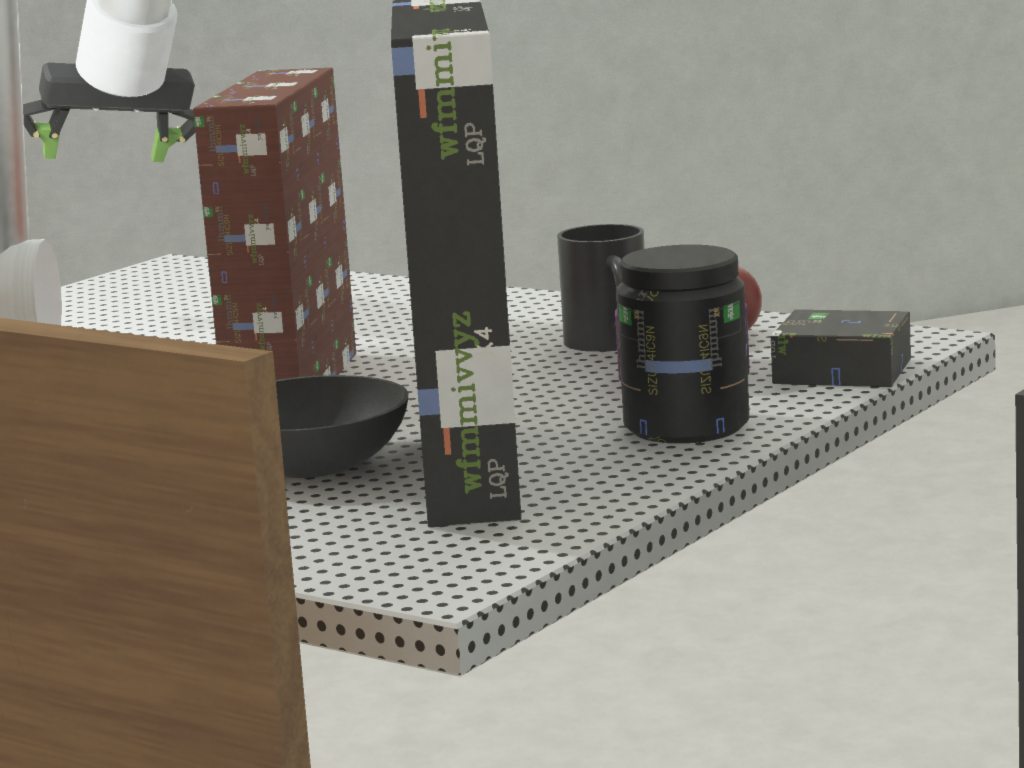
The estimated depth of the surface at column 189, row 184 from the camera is 4.98m.
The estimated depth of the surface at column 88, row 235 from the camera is 4.93m.
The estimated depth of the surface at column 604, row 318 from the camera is 1.83m.
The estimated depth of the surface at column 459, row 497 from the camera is 1.46m.
